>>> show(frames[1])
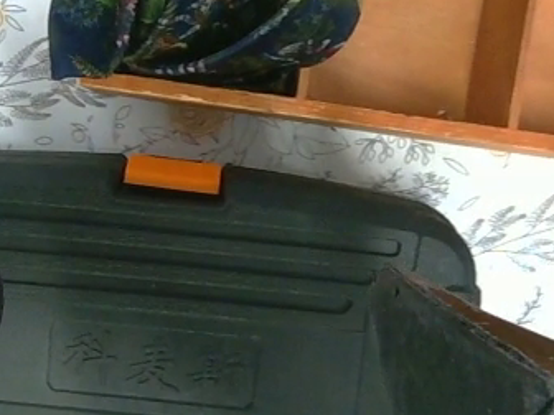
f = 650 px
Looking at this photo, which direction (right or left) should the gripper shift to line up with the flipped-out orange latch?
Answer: left
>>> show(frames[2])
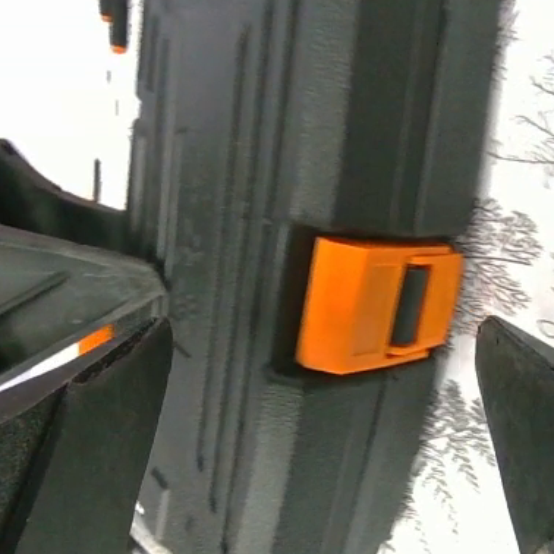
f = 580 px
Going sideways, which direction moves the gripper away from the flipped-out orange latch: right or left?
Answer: left
